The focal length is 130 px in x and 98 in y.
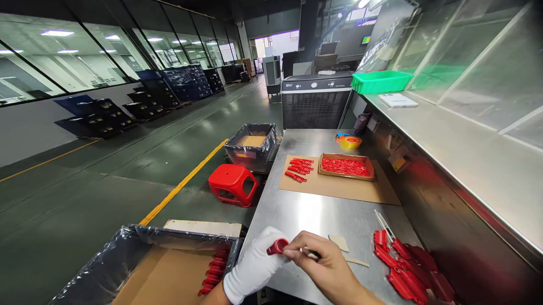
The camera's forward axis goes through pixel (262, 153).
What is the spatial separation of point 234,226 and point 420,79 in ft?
4.070

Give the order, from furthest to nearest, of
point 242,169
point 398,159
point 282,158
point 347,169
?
point 242,169 → point 282,158 → point 347,169 → point 398,159

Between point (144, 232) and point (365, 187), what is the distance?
3.352ft

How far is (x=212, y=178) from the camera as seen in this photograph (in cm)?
123.5

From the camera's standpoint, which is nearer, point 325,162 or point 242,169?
point 325,162

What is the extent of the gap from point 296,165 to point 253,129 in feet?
3.029

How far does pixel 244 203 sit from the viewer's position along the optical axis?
1347 millimetres

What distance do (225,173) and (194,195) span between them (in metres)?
0.799

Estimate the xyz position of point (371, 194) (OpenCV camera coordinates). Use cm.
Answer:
(48.1, 24.1, 58.9)

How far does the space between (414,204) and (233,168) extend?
1117 mm

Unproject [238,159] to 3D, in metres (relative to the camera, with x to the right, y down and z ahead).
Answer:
(-0.231, 0.079, 1.300)

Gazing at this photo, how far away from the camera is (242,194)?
4.033ft

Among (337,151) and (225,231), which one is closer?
(225,231)

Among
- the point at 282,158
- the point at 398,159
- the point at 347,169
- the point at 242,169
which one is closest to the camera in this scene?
the point at 398,159

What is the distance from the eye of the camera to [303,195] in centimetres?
62.8

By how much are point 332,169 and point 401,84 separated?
0.558 meters

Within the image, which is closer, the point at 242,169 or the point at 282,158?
the point at 282,158

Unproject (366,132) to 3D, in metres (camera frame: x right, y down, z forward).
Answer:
(0.699, -0.184, 0.895)

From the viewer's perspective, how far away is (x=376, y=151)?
76.8cm

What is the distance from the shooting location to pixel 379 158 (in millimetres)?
741

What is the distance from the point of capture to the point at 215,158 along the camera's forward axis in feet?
6.801

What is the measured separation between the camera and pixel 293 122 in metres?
1.521

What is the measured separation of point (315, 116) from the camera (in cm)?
136.9
